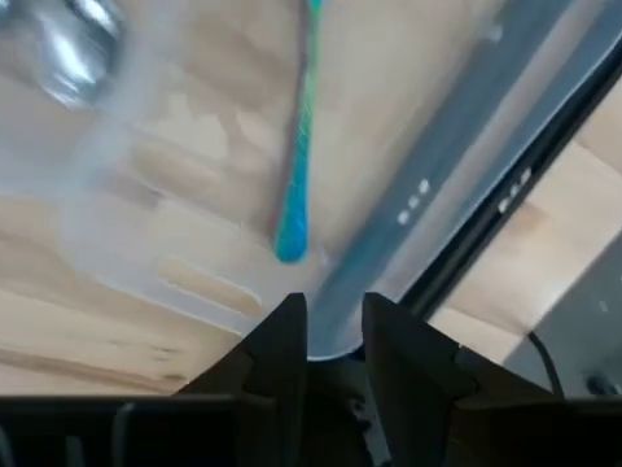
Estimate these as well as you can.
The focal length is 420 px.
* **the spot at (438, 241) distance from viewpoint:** 275 mm
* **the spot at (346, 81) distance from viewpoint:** 215 mm
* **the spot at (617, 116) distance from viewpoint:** 258 mm
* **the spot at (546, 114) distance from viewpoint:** 239 mm
